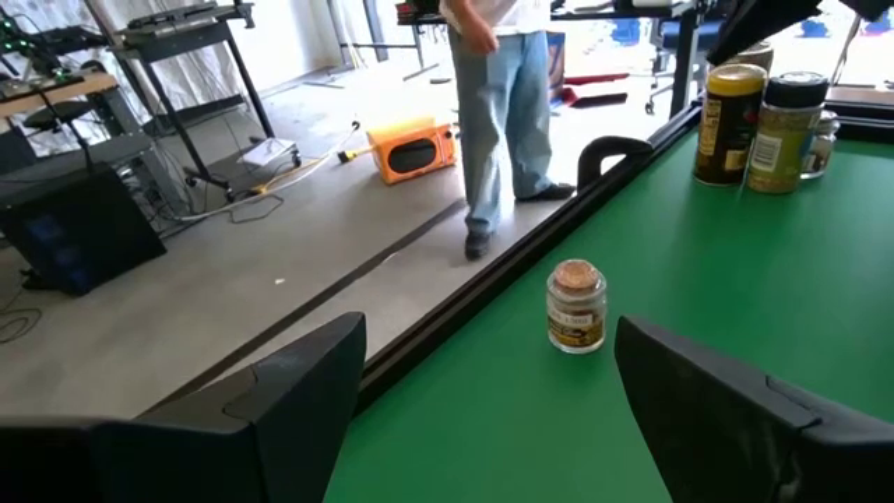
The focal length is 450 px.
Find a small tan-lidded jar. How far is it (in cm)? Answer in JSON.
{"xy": [576, 284], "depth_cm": 29.7}
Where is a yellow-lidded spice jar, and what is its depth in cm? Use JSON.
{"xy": [736, 81], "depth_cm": 42.5}
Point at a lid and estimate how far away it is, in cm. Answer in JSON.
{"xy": [799, 88], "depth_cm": 38.7}
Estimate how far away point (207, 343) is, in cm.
165.6
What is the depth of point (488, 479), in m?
0.262
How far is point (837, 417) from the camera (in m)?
0.061
